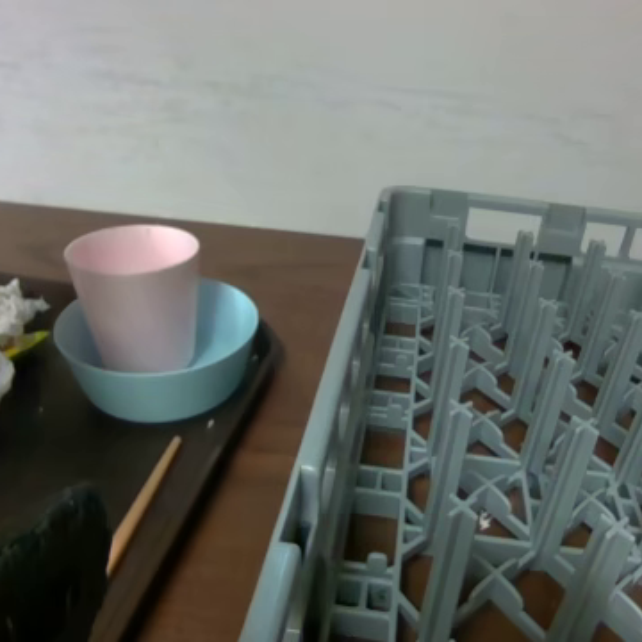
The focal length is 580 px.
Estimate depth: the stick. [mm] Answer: 278
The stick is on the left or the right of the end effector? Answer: left
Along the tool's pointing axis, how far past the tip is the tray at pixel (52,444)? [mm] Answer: 187
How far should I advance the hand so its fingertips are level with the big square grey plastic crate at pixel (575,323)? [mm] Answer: 358
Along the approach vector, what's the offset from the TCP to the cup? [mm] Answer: 226
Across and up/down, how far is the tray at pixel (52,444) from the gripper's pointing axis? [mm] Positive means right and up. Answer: (-183, -125)
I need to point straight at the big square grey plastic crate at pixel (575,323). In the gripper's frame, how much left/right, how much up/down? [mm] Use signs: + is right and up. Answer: (156, -129)
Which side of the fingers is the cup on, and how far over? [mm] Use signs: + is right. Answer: -140
